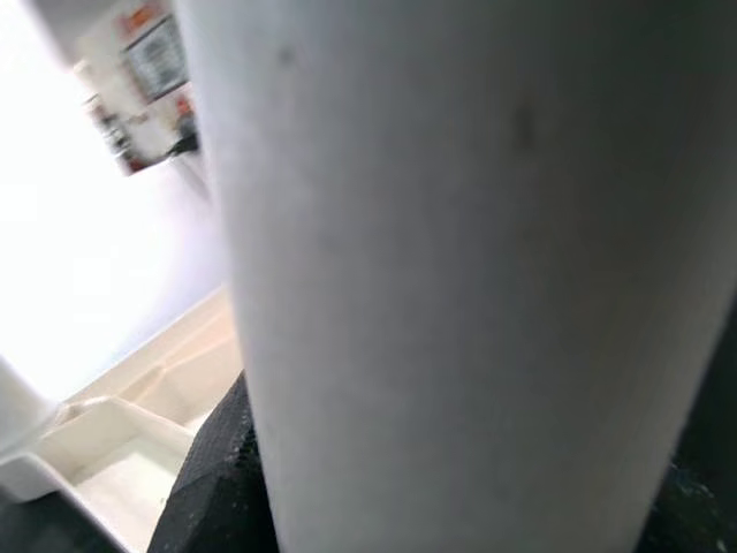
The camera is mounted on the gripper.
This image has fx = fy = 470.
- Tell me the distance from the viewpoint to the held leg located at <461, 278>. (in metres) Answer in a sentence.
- The camera sees the held leg located at <461, 278> at a depth of 0.046 m.
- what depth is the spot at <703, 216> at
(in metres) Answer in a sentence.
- The range from the camera to the spot at <703, 216> is 0.046 m.
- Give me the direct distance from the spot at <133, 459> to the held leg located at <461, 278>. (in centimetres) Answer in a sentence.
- In the real scene, the spot at <133, 459> and the held leg located at <461, 278> are separated by 32.3 cm, point to point.
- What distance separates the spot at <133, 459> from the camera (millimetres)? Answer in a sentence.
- The distance between the lens and the spot at <133, 459> is 299 mm.
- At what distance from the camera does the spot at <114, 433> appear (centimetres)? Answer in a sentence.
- The camera is separated from the spot at <114, 433> by 32.4 cm.
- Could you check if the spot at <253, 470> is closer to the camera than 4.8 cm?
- no
